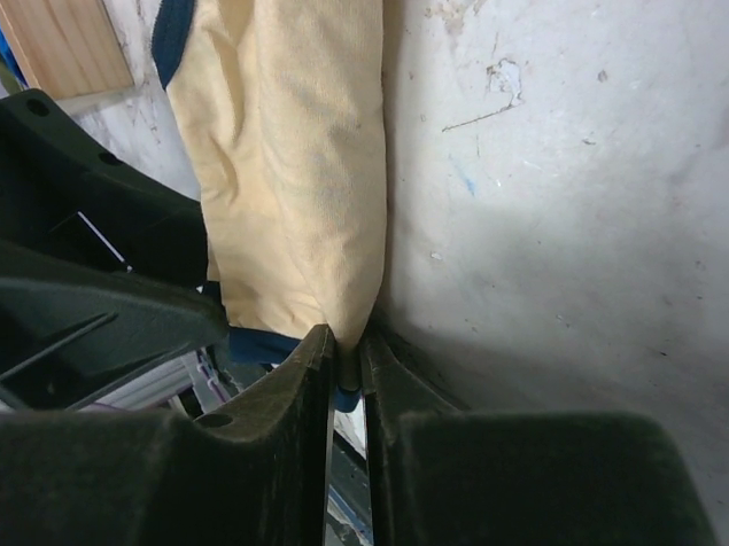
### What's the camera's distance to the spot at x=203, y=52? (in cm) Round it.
11 cm

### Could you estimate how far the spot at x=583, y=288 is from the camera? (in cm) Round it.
8 cm

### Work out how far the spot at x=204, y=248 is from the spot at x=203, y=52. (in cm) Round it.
10 cm

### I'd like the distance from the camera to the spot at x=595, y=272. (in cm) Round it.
7 cm

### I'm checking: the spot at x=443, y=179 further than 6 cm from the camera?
Yes

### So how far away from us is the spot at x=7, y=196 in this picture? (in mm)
175 mm

